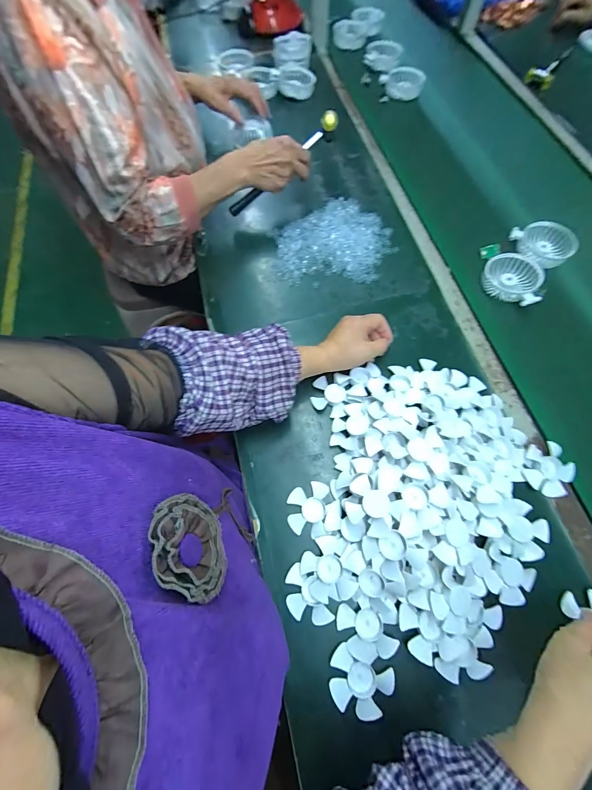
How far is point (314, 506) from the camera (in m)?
0.416
